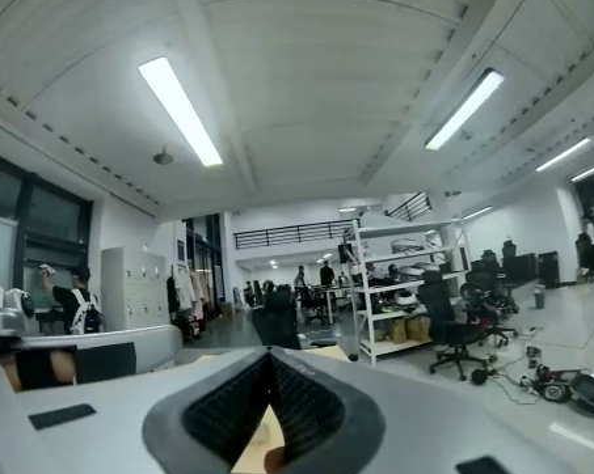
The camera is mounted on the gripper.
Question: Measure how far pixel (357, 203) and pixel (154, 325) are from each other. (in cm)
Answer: 579.6 cm

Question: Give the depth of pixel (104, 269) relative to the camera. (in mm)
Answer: 1671 mm

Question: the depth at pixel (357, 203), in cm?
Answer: 596.7 cm

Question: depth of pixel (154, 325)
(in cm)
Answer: 201.9 cm

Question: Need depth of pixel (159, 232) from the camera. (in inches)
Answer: 122.7 in

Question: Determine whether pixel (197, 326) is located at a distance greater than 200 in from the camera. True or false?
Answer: False

